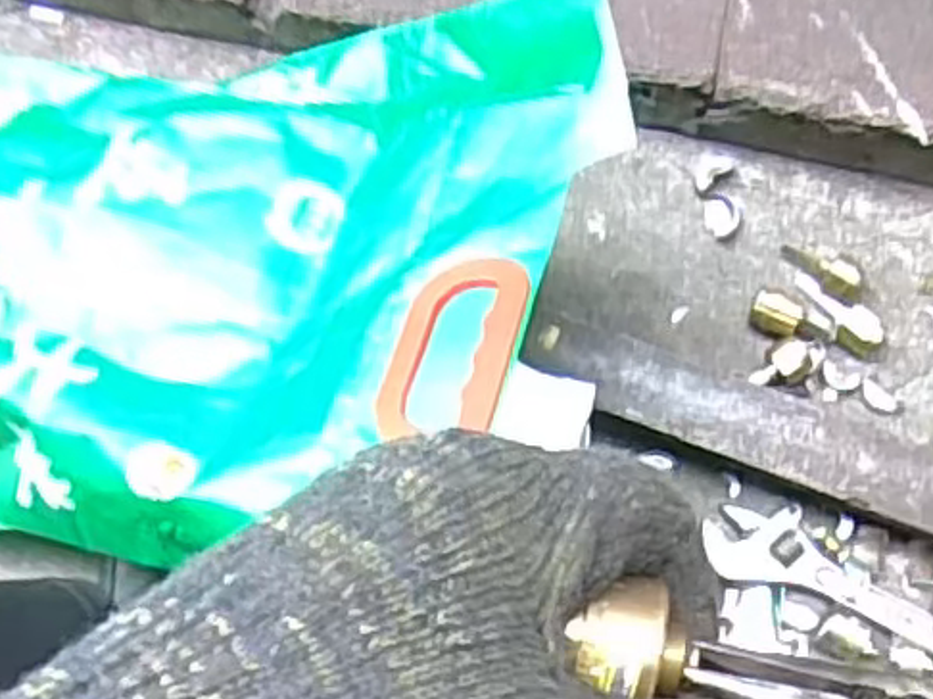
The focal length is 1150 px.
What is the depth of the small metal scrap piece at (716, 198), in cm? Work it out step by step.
Opposite edges: (714, 156), (723, 242)
True size: about 5.7 cm
Size in the image = sqrt((723 - 714)^2 + (242 - 156)^2) = 86 px
Distance from the camera = focal length * true size / size in the image = 1150 * 5.7 / 86 = 76.2 cm
